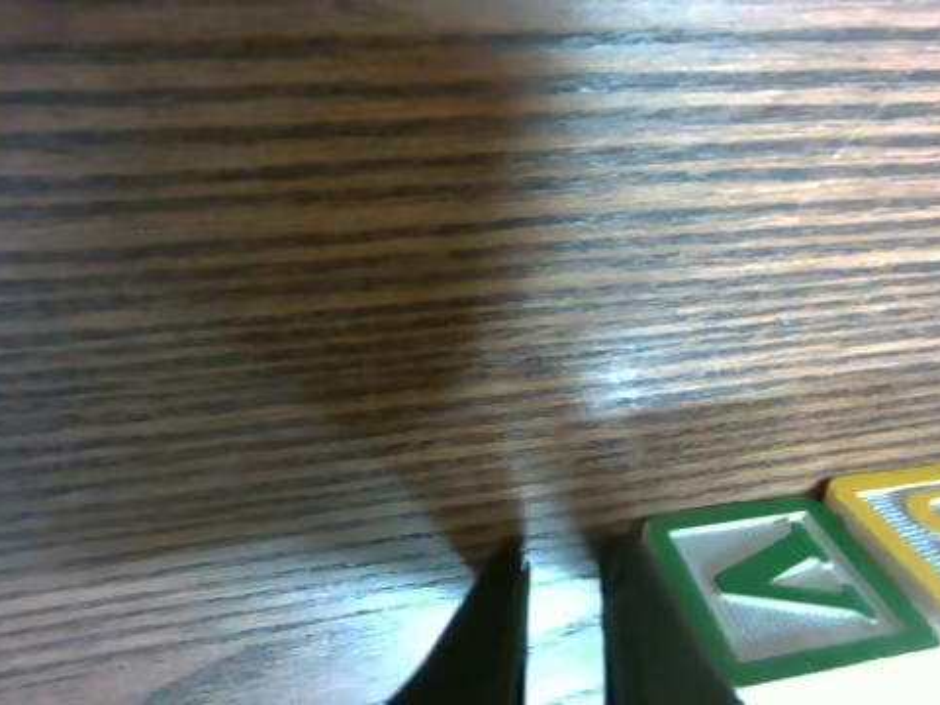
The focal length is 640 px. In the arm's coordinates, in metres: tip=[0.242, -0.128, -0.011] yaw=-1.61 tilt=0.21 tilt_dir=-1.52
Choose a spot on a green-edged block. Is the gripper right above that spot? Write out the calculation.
Green-edged block: pixel (803, 625)
Where the gripper would land: (546, 569)
Error right in the image ≈ 0.031 m
Error up in the image ≈ 0.003 m
Image right, in the arm's axes = (cos(yaw), sin(yaw)) = (cos(-1.61), sin(-1.61)) = (-0.039, -0.999)
Image up, in the arm's axes = (-sin(yaw), cos(yaw)) = (0.999, -0.039)
Move = error right * image right + error up * image up = 0.031 * (-0.039, -0.999) + 0.003 * (0.999, -0.039) = (0.002, -0.031) m
Target = tip + move = (0.242, -0.128) + (0.002, -0.031) = (0.244, -0.159) m
Length of the move = sqrt(0.002^2 + (-0.031)^2) = 0.031 m
Lined up (within 0.02 m)? 0.031 >= 0.02, so no
